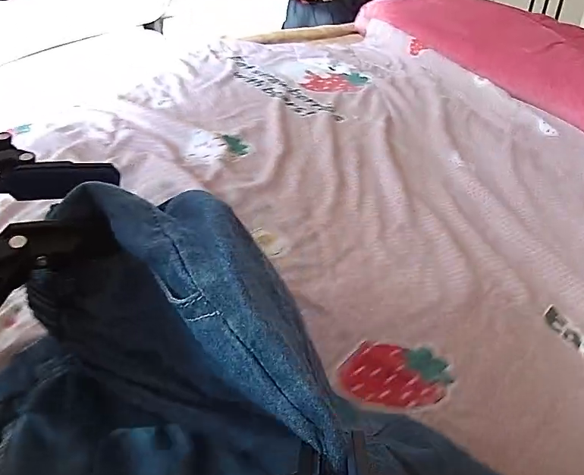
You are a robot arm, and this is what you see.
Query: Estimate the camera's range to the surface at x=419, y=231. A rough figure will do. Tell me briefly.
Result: 38 centimetres.
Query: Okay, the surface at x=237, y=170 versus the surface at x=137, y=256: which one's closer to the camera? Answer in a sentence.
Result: The surface at x=137, y=256 is nearer.
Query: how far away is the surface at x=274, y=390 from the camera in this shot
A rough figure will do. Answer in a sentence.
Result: The camera is 12 centimetres from the surface at x=274, y=390.
